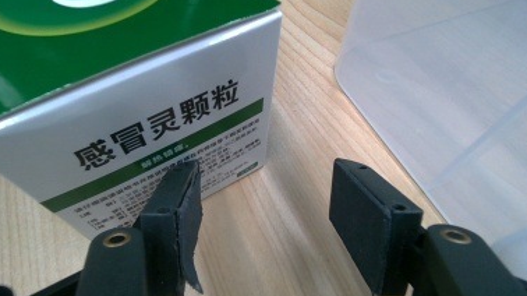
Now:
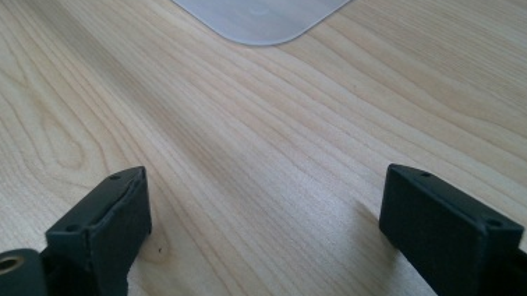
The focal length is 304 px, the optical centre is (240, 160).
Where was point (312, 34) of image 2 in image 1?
out of view
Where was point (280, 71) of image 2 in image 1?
out of view
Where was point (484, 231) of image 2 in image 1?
on the gripper
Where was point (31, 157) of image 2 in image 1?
out of view
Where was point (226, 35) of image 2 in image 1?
out of view
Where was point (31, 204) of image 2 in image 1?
out of view
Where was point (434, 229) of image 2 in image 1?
on the gripper
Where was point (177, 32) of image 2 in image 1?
out of view
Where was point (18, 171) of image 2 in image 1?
out of view
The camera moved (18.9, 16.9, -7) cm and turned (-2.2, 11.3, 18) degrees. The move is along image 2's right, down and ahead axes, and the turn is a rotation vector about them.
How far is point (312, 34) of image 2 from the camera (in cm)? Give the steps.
Match in image 1: out of view, so can't triangulate
Depth by eye: about 14.9 cm
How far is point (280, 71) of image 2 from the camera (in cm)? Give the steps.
Match in image 1: out of view, so can't triangulate
Depth by eye: about 13.7 cm
